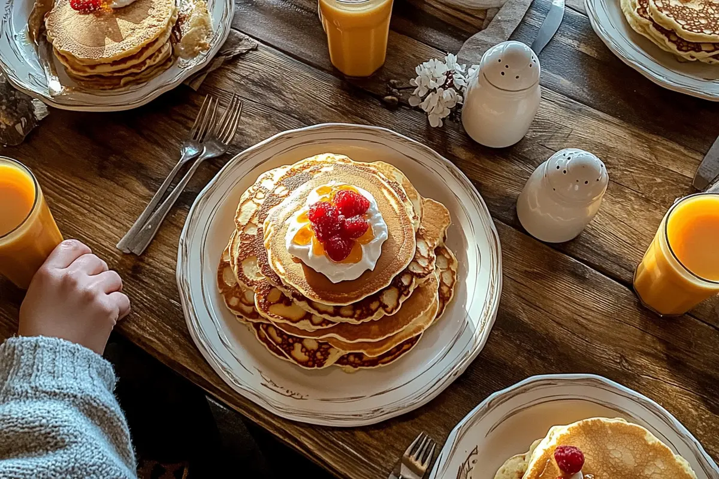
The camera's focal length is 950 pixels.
checking depth order, the plate with pancake stack at 338,273 or pixel 691,97 nearer the camera? Answer in a sentence.
Answer:
In this photo, of the plate with pancake stack at 338,273 and pixel 691,97, the one closer to the camera is the plate with pancake stack at 338,273.
I'd like to know the distance between the silver fork at 208,151 and pixel 256,66. Answer in a sentence.
Answer:
Going straight from the silver fork at 208,151 to pixel 256,66 covers 11.4 cm.
Need depth of the white ceramic plate at 332,382 from the camera. Answer in a sentence.
Answer:
The z-distance from the camera to the white ceramic plate at 332,382 is 76.9 cm.
Between pixel 256,66 and pixel 377,215, which is further from where the shot was taken? Answer in a sentence.
Answer:
From the camera's viewpoint, the farther of pixel 377,215 and pixel 256,66 is pixel 256,66.
How far into the scene is the silver fork at 208,151, counting from the camera? Answer in a sentence.
Answer:
Relative to the camera, the silver fork at 208,151 sits at a depth of 86.6 cm.
Distance of the white salt shaker at 503,96 from the lens? Answer in a sentence.
Answer:
In camera coordinates, the white salt shaker at 503,96 has a depth of 81.9 cm.
So how far away from us is pixel 295,372 in this picture? Answer in a sentence.
Answer:
The camera's distance to pixel 295,372 comes out to 77.3 cm.
